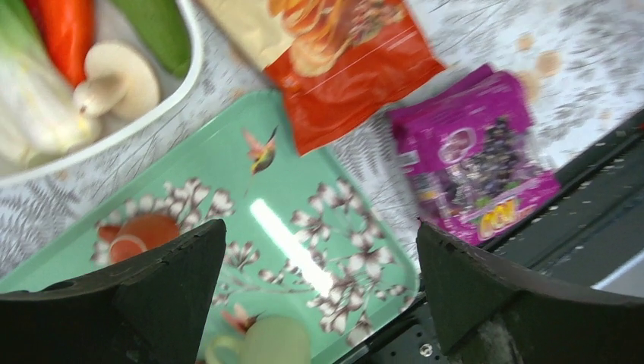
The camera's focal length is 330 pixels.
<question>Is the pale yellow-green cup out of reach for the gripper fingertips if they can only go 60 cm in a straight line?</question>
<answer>No</answer>
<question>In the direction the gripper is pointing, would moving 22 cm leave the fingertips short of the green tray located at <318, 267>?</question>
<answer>No</answer>
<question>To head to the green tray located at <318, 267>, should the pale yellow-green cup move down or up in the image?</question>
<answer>up</answer>
